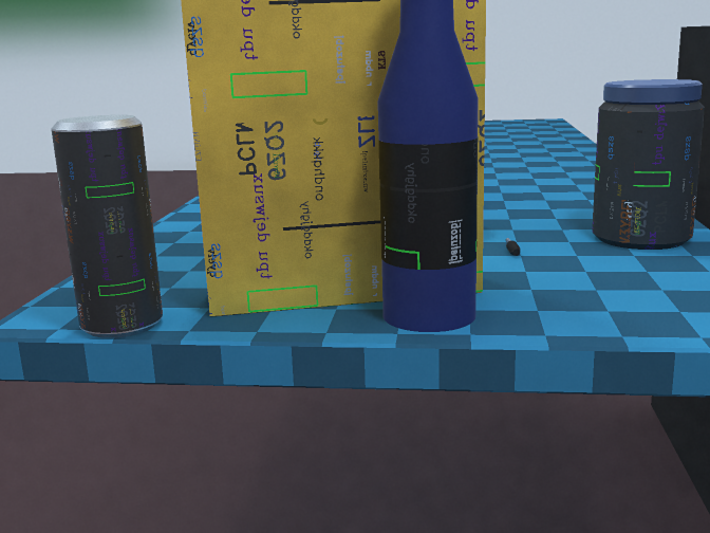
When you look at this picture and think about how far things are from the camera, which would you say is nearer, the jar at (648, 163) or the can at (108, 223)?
The can.
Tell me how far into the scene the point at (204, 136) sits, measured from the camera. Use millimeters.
485 millimeters.
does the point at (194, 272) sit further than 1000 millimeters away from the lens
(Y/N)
N.
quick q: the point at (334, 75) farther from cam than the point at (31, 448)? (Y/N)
N.
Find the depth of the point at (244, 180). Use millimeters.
497 millimeters.
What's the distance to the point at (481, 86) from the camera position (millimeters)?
507 millimeters.
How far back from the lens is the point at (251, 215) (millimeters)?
504 millimeters.
